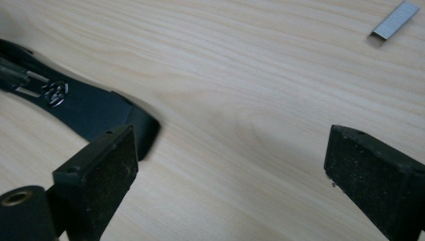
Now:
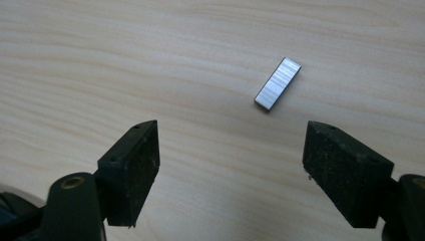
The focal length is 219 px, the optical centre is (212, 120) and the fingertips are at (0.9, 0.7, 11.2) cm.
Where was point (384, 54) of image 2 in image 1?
out of view
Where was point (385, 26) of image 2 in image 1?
out of view
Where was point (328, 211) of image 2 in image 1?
out of view
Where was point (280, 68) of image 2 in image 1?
[395, 12]
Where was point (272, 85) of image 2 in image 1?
[386, 25]
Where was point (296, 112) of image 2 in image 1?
[405, 49]
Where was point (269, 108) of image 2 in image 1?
[385, 39]
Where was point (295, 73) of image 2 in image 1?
[409, 17]
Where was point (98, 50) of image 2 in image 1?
out of view
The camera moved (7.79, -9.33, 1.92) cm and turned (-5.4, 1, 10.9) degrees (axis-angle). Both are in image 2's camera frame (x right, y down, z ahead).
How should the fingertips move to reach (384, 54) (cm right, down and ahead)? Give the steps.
In image 1: out of view, so can't triangulate
Depth: about 13.6 cm
Right of the camera = (x - centre x) * depth / focal length = (384 - 212) * 13.6 / 219 = 10.7 cm
Down from the camera = (y - centre y) * depth / focal length = (54 - 120) * 13.6 / 219 = -4.1 cm
From the fingertips = (right, down, depth) - fingertips = (10.7, -4.1, 13.6) - (0.9, 0.7, 11.2) = (9.8, -4.8, 2.4) cm
Would closing now pinch that exact spot? no
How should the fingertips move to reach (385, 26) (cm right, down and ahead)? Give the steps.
In image 1: out of view, so can't triangulate
Depth: about 13.7 cm
Right of the camera: about 11.0 cm
Down from the camera: about -5.9 cm
From the fingertips = (right, down, depth) - fingertips = (11.0, -5.9, 13.7) - (0.9, 0.7, 11.2) = (10.1, -6.6, 2.5) cm
Would closing now pinch that exact spot? no
